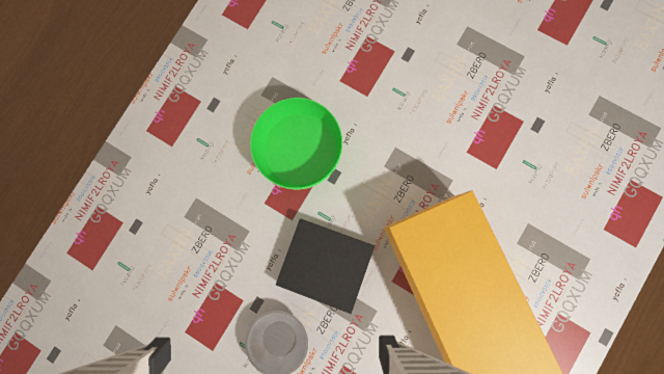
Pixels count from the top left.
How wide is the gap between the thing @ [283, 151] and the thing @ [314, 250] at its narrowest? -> Approximately 1.5 inches.
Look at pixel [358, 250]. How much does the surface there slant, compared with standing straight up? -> Approximately 90 deg.
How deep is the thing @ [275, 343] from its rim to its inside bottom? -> Approximately 0.8 inches.
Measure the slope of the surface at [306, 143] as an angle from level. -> Approximately 0 deg.
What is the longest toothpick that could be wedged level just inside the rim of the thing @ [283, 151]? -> Approximately 4.5 inches.
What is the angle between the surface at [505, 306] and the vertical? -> Approximately 90 deg.
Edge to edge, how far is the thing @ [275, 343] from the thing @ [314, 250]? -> Approximately 1.0 inches.
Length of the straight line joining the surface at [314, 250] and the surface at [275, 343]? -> Approximately 5.3 inches.
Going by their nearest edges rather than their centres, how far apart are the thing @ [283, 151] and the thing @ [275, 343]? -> Approximately 6.1 inches.
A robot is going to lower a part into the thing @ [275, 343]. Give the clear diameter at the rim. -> Approximately 2.9 inches.
